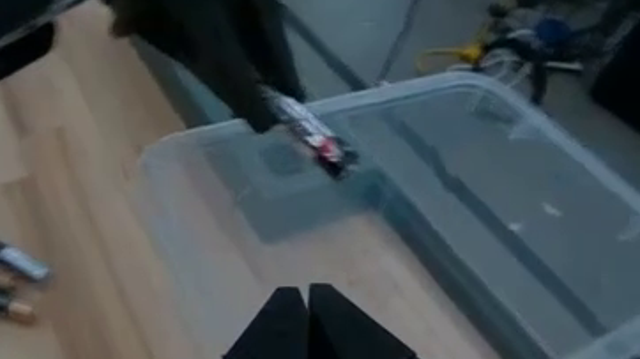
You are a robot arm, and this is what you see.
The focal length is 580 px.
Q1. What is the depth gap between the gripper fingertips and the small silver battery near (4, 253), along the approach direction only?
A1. Around 0.259m to go.

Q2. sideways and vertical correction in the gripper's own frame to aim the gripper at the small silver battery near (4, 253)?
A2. Shift 0.170m left and 0.109m down.

